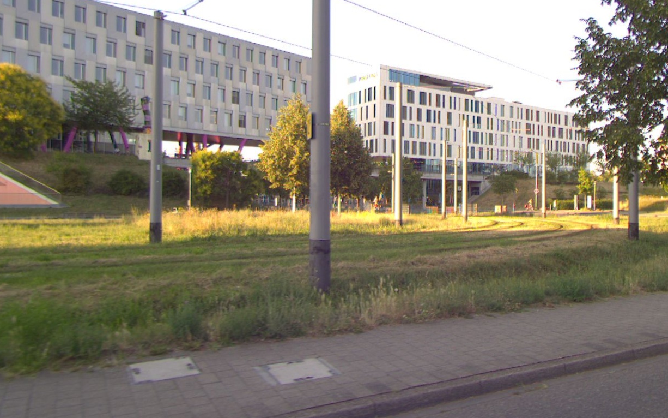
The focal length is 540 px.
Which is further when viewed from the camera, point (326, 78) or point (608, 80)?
point (608, 80)

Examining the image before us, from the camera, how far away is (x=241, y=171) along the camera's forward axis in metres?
57.9

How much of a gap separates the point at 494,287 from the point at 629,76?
7593 mm

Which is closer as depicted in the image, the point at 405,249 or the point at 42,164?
the point at 405,249

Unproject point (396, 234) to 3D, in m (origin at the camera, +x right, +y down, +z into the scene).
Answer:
(1.85, 0.72, 15.52)

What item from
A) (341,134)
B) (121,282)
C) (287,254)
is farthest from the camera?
(341,134)

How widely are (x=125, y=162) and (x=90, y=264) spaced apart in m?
56.4

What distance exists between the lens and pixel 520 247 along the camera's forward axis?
11977 mm

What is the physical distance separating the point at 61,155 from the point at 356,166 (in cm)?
3286

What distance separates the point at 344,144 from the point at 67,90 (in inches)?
1816

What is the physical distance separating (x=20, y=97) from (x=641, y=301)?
2372 inches

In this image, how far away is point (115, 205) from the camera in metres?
52.3

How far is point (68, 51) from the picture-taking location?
7429 cm

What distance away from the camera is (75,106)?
64.0m

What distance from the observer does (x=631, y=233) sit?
1800 cm

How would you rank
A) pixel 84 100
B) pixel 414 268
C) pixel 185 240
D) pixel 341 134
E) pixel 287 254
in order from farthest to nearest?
pixel 84 100 → pixel 341 134 → pixel 185 240 → pixel 287 254 → pixel 414 268

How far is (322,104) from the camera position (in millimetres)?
8308

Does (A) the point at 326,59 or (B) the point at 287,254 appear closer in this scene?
(A) the point at 326,59

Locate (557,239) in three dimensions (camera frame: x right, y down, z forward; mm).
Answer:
(6079, 793, 14141)

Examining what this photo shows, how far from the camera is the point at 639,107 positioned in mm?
12043

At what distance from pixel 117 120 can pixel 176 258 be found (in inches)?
2457

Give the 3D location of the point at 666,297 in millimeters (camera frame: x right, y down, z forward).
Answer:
(4753, 1217, 7318)

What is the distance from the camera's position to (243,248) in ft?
39.3
